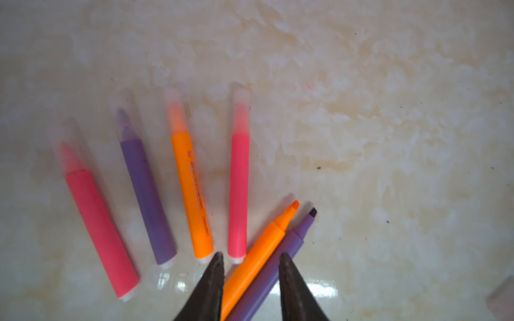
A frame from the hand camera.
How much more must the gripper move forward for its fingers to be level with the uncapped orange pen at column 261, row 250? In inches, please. Around 1.5 in forward.
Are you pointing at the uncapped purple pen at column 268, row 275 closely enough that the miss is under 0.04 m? no
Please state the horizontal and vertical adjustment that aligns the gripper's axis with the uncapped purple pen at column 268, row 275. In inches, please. It's 0.6 in right and 2.2 in down in the gripper's frame.
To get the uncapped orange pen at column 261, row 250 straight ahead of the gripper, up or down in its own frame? In gripper coordinates, pointing straight at the uncapped orange pen at column 261, row 250 requires the gripper to move down.
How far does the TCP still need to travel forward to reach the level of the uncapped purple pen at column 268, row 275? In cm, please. Estimated 3.0 cm.
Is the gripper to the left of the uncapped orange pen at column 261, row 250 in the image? yes
